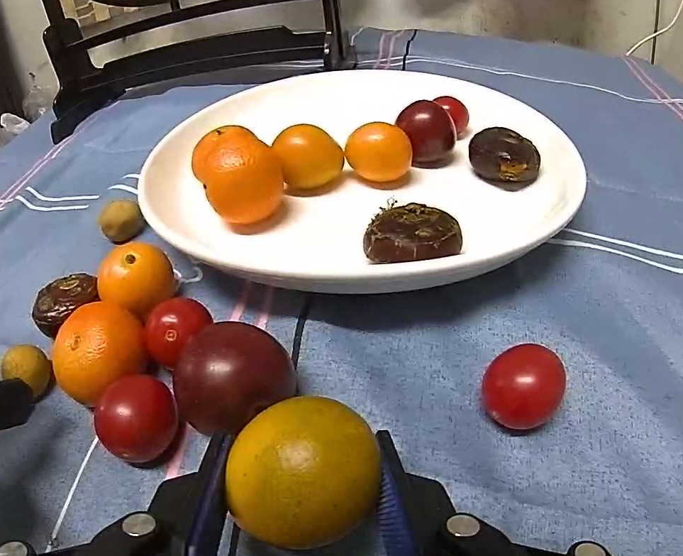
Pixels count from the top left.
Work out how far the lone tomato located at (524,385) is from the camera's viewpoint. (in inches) In this image, the depth of the lone tomato located at (524,385) is roughly 5.1 in.
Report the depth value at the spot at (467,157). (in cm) The camera sees the spot at (467,157) at a depth of 26.8 cm.
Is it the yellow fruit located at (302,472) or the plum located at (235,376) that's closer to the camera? Between the yellow fruit located at (302,472) and the plum located at (235,376), the lens is nearest to the yellow fruit.
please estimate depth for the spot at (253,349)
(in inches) Measured from the camera, the spot at (253,349) is 5.3 in away.
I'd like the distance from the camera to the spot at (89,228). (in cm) The camera sees the spot at (89,228) at a depth of 25.6 cm.
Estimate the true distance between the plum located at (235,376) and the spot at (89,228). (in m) From the plum located at (235,376) to the spot at (89,228) it is 0.198 m.
